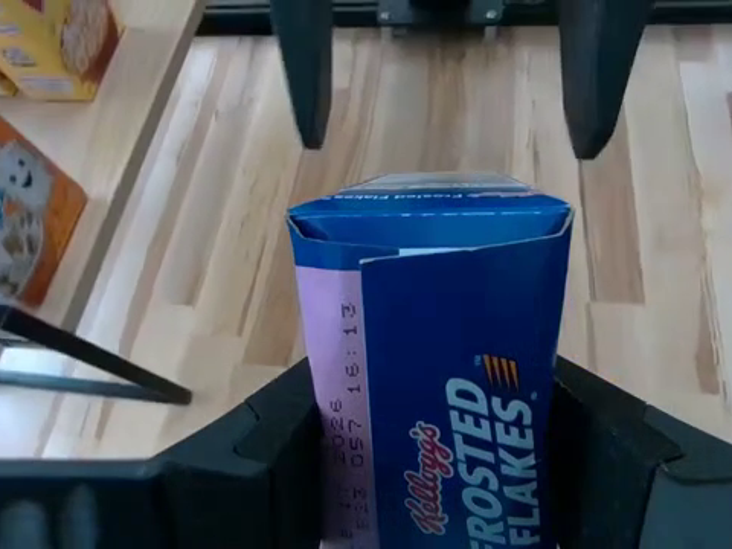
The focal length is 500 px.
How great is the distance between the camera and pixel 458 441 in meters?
0.072

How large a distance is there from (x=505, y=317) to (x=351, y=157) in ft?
1.368

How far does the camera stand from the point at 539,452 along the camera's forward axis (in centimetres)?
7.1

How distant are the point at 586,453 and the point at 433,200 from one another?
0.145 feet

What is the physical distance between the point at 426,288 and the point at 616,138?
44.4cm

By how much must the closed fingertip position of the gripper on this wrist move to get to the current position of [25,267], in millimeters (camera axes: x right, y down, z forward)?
(-185, -23, 144)

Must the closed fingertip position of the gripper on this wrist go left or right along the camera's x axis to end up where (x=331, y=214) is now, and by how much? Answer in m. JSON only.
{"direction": "left", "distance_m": 0.020}

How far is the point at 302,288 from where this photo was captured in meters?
0.073

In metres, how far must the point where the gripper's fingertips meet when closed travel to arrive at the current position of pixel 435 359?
0.041

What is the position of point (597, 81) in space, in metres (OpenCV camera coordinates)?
(0.044, -0.037, 0.092)

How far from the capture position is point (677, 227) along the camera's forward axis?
0.388m

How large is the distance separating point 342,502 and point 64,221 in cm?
26.2

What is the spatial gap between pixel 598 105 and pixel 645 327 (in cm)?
32.0

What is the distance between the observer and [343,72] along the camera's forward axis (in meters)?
0.517

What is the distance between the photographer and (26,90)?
1.055 ft

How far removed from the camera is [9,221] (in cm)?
24.2

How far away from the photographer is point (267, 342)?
0.398 metres

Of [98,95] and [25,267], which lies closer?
[25,267]

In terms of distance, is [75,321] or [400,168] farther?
[400,168]

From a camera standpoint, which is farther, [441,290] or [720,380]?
[720,380]

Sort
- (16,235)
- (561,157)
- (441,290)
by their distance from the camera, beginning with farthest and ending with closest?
1. (561,157)
2. (16,235)
3. (441,290)

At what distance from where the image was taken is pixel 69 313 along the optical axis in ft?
0.864

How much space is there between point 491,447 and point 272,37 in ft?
1.899

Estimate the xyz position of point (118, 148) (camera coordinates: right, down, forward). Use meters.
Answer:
(-0.150, -0.076, 0.306)

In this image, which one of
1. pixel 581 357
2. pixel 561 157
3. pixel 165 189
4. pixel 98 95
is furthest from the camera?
pixel 165 189

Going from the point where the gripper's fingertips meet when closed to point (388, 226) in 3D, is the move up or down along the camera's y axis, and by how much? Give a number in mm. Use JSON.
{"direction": "up", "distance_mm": 27}

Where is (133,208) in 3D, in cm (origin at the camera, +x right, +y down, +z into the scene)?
(-21.9, -6.3, 47.8)
